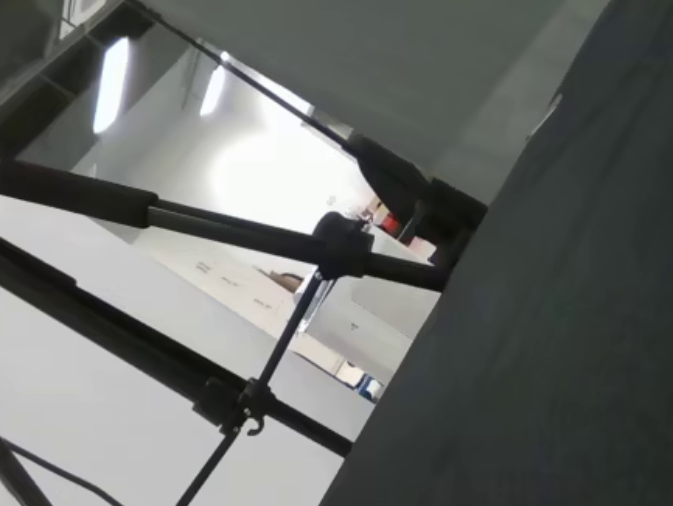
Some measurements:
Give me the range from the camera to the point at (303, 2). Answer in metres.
2.053 m
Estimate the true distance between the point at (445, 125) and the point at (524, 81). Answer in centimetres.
25.2 cm
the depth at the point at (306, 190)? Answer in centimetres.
676.8 cm
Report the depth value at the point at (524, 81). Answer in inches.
75.8 in
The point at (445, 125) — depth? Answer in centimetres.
212.6 cm
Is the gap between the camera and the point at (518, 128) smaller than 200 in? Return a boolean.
true
